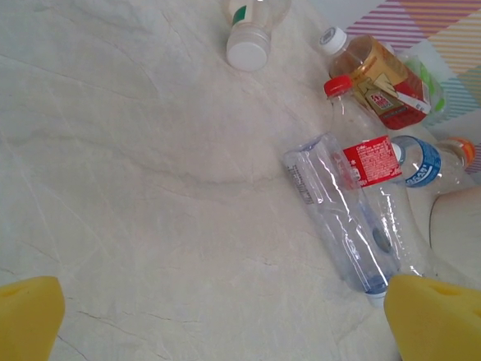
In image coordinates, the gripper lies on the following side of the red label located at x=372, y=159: left.
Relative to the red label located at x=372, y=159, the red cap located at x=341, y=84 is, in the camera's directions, 23 millimeters left, 86 millimeters up and 24 millimeters forward.
